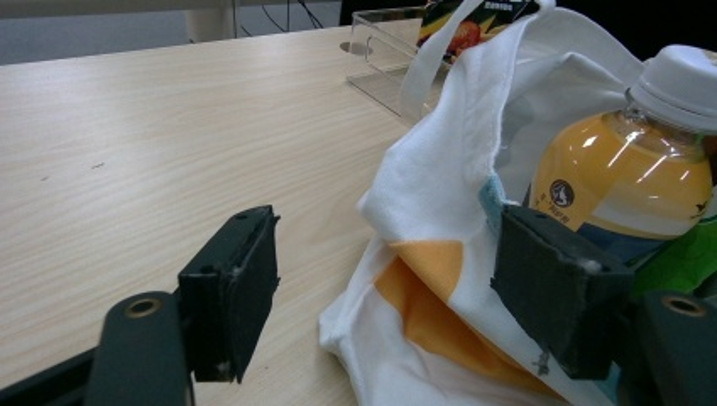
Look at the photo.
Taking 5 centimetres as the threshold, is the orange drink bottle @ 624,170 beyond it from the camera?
yes
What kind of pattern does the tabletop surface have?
A pale wood grain
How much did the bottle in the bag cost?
The photo doesn't show a price, so I can't tell what it cost.
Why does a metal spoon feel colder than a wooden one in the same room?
Metal conducts heat away from your hand faster than wood does.
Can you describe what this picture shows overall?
A gripper with black jaws is held over a light wooden table, close to a white cloth bag with items in it. A bottle with a white cap sticks out of the bag, and a clear plastic holder stands farther back on the table.
